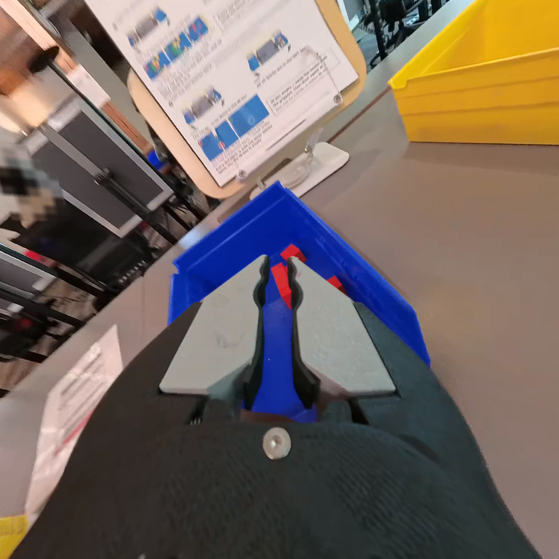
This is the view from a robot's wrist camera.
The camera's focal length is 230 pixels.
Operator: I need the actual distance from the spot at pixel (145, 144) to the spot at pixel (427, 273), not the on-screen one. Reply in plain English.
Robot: Between the spot at pixel (145, 144) and the spot at pixel (427, 273), the distance is 4711mm.
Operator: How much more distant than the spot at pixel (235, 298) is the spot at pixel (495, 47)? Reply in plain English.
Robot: Behind the spot at pixel (235, 298), at a greater camera distance, sits the spot at pixel (495, 47), by 283mm.
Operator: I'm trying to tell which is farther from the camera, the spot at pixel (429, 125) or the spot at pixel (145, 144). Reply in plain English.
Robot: Of the pair the spot at pixel (429, 125) and the spot at pixel (145, 144), the one farther out is the spot at pixel (145, 144).
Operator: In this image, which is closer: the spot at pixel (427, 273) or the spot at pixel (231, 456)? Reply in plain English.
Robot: Of the spot at pixel (427, 273) and the spot at pixel (231, 456), the lower depth value goes to the spot at pixel (231, 456).
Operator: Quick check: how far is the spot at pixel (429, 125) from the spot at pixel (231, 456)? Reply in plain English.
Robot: The spot at pixel (429, 125) and the spot at pixel (231, 456) sit about 473mm from each other.
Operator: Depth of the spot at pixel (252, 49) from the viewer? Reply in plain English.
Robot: The image puts the spot at pixel (252, 49) at a depth of 365mm.
